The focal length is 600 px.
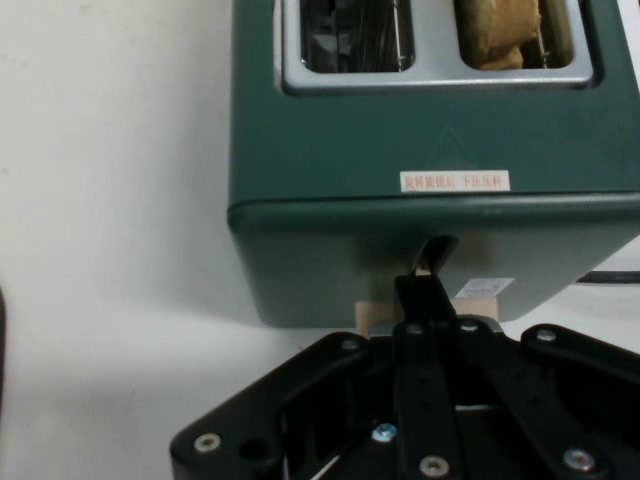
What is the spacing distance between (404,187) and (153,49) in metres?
0.261

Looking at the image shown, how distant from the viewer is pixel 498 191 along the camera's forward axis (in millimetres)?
166

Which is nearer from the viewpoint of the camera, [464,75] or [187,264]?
[464,75]

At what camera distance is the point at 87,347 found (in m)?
0.309

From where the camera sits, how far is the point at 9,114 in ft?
1.161

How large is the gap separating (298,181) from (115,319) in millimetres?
187

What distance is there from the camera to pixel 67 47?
0.371m

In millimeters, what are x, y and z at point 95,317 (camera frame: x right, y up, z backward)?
(-116, -41, -314)

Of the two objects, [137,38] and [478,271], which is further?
[137,38]

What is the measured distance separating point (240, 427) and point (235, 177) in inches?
3.04

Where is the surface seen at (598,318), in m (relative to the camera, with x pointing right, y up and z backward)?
(0.146, -0.042, -0.321)

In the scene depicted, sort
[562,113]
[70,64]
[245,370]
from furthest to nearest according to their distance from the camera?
[70,64] > [245,370] > [562,113]

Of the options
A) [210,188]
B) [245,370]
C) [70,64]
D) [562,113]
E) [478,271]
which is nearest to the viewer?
[562,113]

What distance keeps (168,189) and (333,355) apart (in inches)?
8.93

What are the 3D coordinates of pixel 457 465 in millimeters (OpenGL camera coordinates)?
(20, -34, -91)

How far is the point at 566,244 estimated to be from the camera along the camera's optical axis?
0.185 metres

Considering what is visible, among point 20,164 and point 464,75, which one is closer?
point 464,75

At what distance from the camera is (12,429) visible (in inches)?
11.58

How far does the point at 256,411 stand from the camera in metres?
0.117

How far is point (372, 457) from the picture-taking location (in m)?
0.105

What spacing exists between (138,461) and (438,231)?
7.93 inches

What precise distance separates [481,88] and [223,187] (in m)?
0.193

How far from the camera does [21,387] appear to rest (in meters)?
0.301
